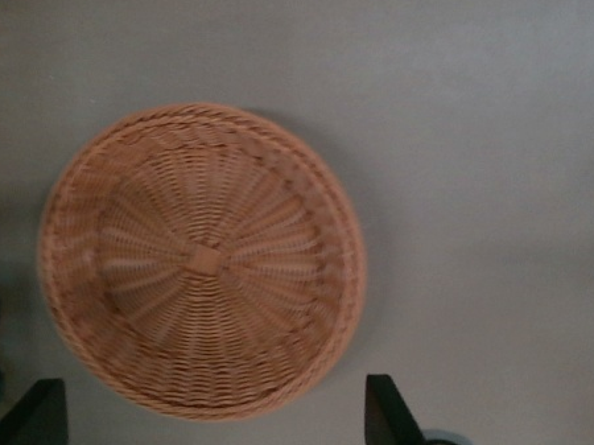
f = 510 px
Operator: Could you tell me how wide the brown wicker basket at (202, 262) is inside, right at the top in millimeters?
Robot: 272
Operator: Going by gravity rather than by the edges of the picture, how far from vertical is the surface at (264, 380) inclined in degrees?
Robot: 37
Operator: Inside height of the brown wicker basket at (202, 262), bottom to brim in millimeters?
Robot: 45
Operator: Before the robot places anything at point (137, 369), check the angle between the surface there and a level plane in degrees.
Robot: 57
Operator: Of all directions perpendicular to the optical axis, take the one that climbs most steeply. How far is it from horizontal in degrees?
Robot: 13
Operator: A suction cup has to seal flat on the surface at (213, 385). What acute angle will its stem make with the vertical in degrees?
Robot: 57
